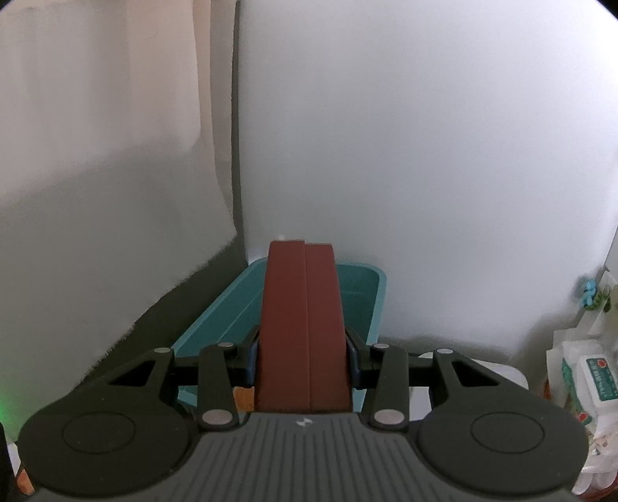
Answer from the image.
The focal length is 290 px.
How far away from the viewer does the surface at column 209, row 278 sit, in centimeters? roughly 37 centimeters
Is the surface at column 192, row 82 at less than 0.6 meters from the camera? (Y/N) Y
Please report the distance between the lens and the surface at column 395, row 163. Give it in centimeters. roughly 37 centimeters
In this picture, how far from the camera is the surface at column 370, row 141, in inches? roughly 14 inches
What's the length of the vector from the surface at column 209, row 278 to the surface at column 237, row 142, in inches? roughly 9 inches
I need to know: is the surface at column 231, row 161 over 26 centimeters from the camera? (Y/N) Y
